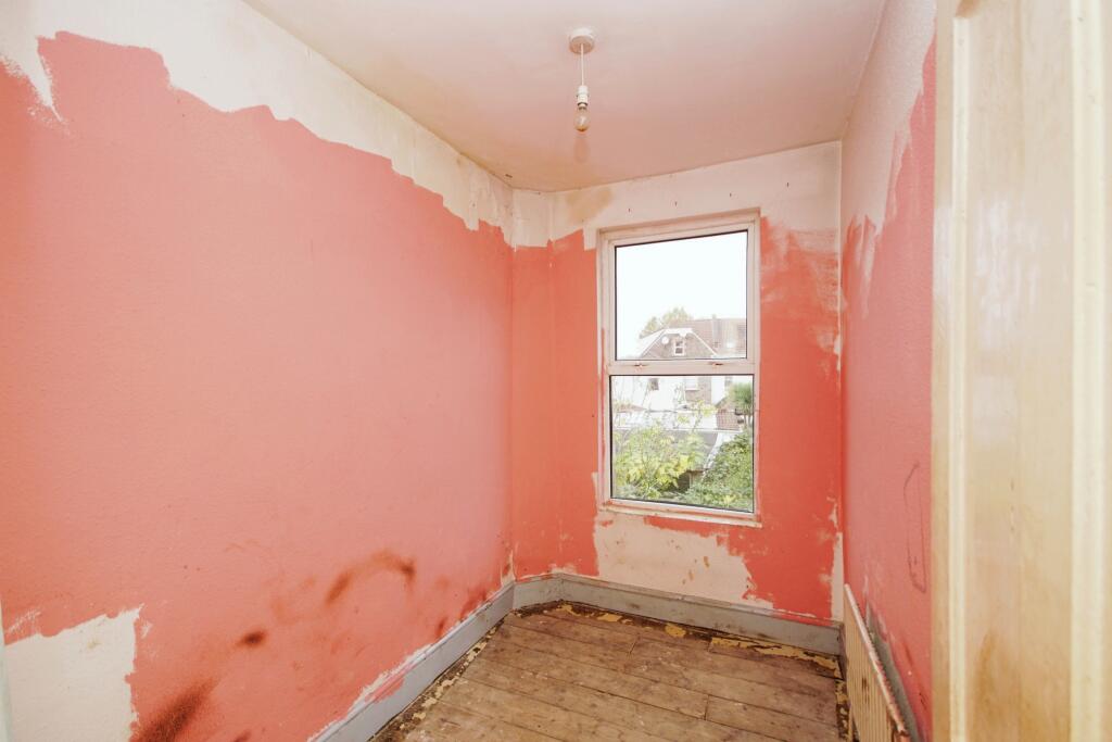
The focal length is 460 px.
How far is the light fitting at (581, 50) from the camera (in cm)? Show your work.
Opposite edges: (582, 28), (582, 132)
True size ≈ 33.8 cm
Size in pixels = 132 − 28 = 104 px
Depth = focal length × true size / size in pixels = 460 × 33.8 / 104 = 149.5 cm
